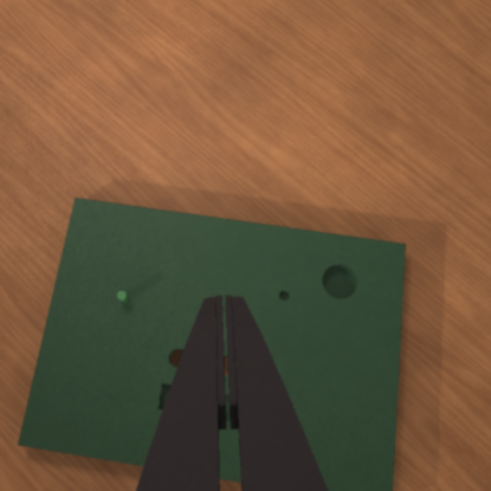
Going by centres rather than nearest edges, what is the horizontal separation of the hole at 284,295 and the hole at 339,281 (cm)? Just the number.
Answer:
3.3
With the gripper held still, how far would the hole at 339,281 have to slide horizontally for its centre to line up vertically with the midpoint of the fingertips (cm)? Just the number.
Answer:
7.5
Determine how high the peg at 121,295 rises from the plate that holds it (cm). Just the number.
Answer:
1.1
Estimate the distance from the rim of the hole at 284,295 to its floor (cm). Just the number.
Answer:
0.4
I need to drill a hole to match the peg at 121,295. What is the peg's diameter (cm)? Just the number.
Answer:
0.5
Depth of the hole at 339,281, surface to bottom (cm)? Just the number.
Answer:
0.7
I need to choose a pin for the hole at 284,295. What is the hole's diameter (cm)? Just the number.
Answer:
0.6
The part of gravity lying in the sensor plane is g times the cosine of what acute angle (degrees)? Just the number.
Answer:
77
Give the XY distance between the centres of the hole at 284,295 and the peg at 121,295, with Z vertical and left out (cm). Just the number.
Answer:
9.0
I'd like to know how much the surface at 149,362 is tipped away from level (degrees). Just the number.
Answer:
0
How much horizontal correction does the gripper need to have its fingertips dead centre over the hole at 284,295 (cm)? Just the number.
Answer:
4.4
